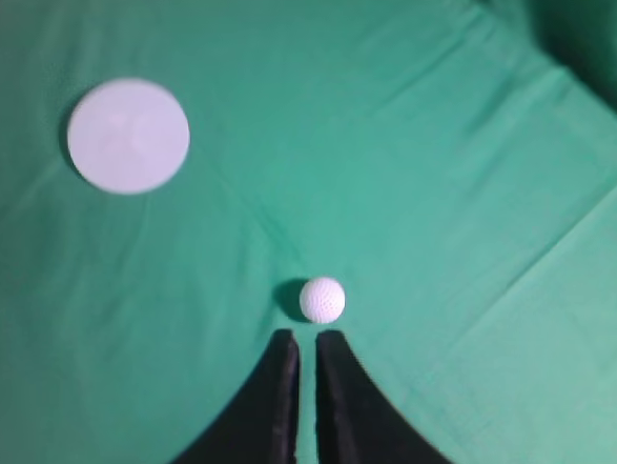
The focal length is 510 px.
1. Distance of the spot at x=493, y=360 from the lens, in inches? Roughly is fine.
Roughly 18 inches
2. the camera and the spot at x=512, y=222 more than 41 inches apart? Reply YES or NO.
NO
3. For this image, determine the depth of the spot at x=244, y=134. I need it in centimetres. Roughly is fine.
Roughly 54 centimetres
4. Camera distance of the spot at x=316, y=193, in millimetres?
Roughly 515 millimetres
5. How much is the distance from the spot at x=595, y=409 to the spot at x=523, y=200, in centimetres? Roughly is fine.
Roughly 19 centimetres
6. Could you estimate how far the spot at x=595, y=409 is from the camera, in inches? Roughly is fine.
Roughly 18 inches
